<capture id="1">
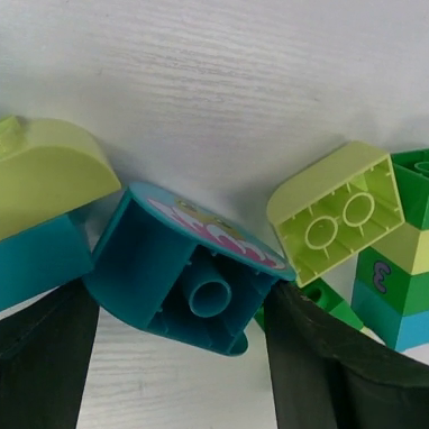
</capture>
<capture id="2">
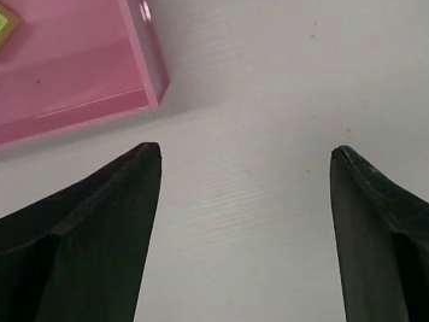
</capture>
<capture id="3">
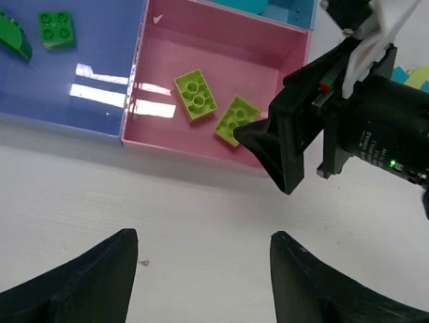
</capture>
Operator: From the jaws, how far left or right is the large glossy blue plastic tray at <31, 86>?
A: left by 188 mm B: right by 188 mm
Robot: A: left by 188 mm
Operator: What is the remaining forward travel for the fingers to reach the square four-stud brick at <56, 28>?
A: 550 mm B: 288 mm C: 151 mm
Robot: B: 288 mm
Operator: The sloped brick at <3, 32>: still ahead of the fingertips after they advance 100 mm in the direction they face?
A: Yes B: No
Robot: A: Yes
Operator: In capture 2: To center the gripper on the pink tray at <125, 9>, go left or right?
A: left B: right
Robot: A: left
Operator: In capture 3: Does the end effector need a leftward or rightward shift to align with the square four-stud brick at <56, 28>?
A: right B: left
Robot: B: left
